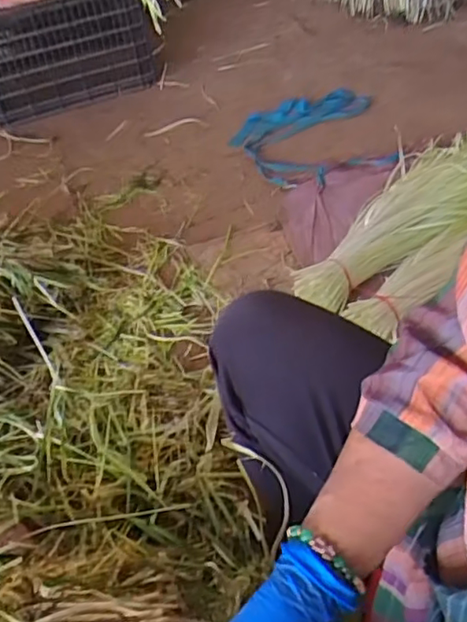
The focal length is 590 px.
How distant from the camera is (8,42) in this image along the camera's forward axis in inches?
57.17

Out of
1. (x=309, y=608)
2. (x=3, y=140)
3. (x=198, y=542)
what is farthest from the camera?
(x=3, y=140)

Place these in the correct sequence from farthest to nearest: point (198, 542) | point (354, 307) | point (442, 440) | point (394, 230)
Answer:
point (394, 230) → point (354, 307) → point (198, 542) → point (442, 440)

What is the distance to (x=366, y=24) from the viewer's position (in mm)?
1777

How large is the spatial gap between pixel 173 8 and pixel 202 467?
4.251 ft

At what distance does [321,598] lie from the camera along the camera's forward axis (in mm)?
341

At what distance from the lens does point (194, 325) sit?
41.59 inches

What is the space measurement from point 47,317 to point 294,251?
1.576 feet

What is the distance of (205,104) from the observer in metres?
1.54

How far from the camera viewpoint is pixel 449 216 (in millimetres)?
1040

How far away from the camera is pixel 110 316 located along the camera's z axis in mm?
1082

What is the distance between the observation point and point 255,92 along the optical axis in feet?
5.18

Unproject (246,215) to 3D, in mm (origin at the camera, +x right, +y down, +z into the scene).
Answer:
(27, -202, 1254)

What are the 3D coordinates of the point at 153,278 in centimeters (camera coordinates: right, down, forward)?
(-15.4, -6.3, 114.6)

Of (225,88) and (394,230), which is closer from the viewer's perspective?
(394,230)

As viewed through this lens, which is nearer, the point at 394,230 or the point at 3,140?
the point at 394,230

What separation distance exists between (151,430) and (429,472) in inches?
23.46

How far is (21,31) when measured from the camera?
143.7 centimetres

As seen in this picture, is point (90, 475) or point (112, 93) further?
point (112, 93)

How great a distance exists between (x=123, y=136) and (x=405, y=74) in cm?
71.8

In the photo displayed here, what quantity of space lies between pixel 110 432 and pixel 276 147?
84.0cm

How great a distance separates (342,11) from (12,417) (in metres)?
1.59

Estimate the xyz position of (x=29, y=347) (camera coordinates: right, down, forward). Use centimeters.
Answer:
(-35.5, 6.3, 102.6)
